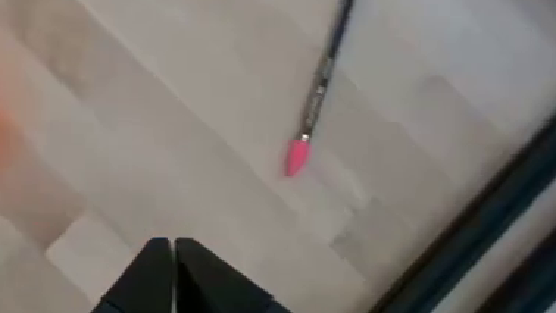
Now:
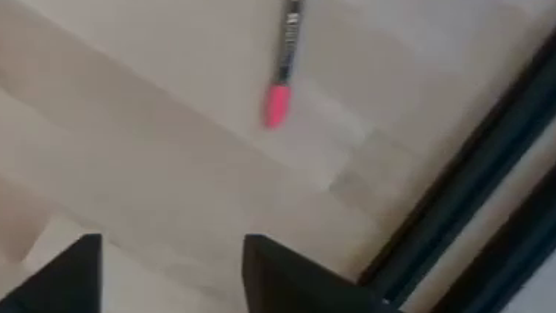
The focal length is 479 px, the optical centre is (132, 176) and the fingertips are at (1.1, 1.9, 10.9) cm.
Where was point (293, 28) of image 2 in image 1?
[319, 98]
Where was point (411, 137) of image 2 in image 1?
[404, 212]
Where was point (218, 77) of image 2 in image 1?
[252, 123]
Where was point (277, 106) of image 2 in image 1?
[296, 157]
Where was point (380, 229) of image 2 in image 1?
[372, 292]
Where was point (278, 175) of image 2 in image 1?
[287, 219]
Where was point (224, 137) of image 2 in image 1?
[247, 174]
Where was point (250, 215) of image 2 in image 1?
[258, 250]
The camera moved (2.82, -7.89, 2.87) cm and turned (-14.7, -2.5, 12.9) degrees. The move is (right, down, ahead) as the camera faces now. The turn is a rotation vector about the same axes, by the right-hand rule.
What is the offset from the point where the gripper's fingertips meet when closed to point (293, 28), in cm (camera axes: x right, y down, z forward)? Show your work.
Match in image 1: (319, 98)
Lens distortion: small
Corrected for the turn = (319, 98) rotated by (14.7, 2.5, -12.9) degrees = (323, -87)
Disparity in y = -87 − 28 = -115 px
Pixels from centre = -87 − 176 = -263 px
Depth = (focal length × move down − pixels from centre × move ahead) ÷ disparity = (479 × (-7.89) − (-263) × 2.87) ÷ (-115) = (-3779.31 − (-754.81)) ÷ (-115) = -3024.5 ÷ (-115) = 26.3 cm
Right of the camera = (x − centre x) × depth ÷ focal length = (293 − 132) × 26.3 ÷ 479 = 8.8 cm
Down from the camera = (y − centre y) × depth ÷ focal length = (28 − 176) × 26.3 ÷ 479 = -8.1 cm
From the fingertips = (right, down, depth) − fingertips = (8.8, -8.1, 26.3) − (1.1, 1.9, 10.9) = (7.7, -10.0, 15.4) cm
Would the fingertips close on that exact spot? no
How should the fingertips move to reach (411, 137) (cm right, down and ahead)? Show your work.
Match in image 1: (404, 212)
Lens distortion: small
Corrected for the turn = (404, 212) rotated by (14.7, 2.5, -12.9) degrees = (428, 20)
Disparity in y = 20 − 137 = -117 px
Pixels from centre = 20 − 176 = -156 px
Depth = (focal length × move down − pixels from centre × move ahead) ÷ disparity = (479 × (-7.89) − (-156) × 2.87) ÷ (-117) = (-3779.31 − (-447.72)) ÷ (-117) = -3331.59 ÷ (-117) = 28.5 cm
Right of the camera ≈ 16.8 cm
Down from the camera ≈ -2.3 cm
From the fingertips = (right, down, depth) − fingertips = (16.8, -2.3, 28.5) − (1.1, 1.9, 10.9) = (15.7, -4.2, 17.6) cm
Would the fingertips close on that exact spot? no
